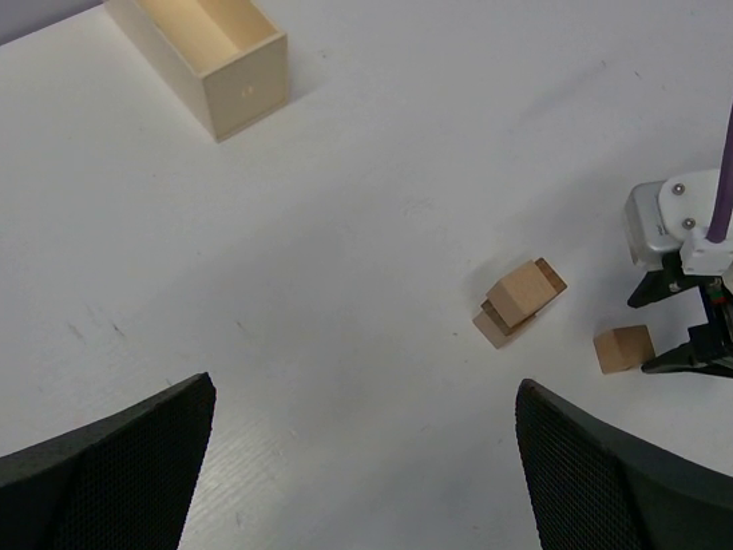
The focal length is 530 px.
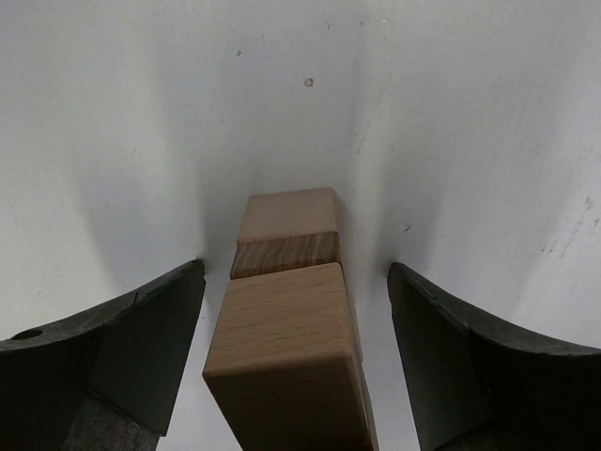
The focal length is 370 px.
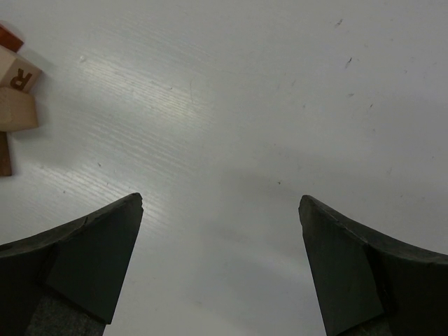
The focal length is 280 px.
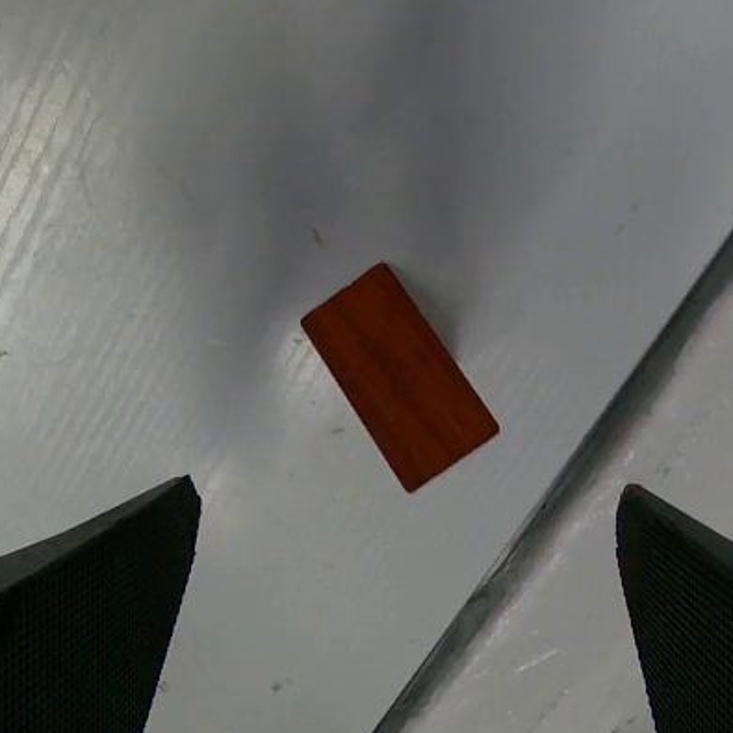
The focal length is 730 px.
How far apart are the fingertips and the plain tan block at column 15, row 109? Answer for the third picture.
Close to 0.205 metres.
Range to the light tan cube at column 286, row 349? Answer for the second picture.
It's roughly 0.074 metres from the lens.
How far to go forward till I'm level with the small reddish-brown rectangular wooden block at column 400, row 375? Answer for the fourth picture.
About 0.046 metres along the axis.
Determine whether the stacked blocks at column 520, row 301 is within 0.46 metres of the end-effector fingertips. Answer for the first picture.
Yes.
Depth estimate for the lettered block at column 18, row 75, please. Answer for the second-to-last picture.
Roughly 0.235 metres from the viewpoint.
